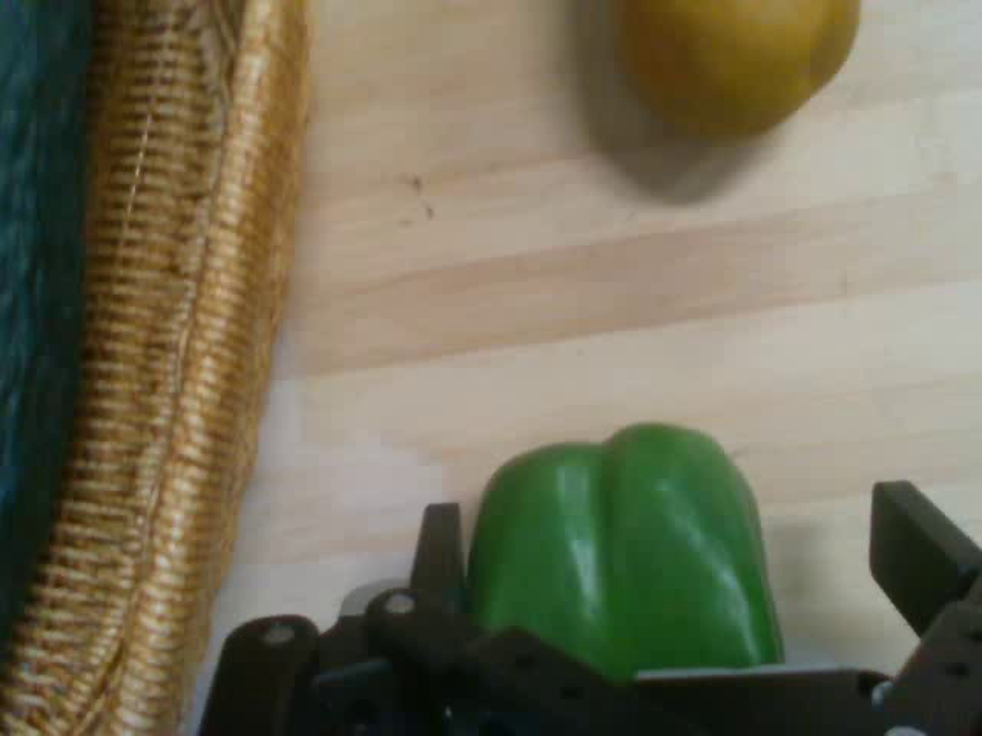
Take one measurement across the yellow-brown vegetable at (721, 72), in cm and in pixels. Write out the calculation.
Actual size ≈ 4.8 cm
Edges: (620, 72), (838, 72)
Apparent size = 838 - 620 = 218 px
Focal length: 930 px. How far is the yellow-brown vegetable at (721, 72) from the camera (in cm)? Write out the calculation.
Distance from the camera = focal length × actual size / apparent size = 930 × 4.8 / 218 = 20.5 cm
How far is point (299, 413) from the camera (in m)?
0.251
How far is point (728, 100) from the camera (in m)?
0.203
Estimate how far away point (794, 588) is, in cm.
22.7
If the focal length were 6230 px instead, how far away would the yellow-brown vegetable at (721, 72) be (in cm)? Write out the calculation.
Distance from the camera = focal length × actual size / apparent size = 6230 × 4.8 / 218 = 137.2 cm
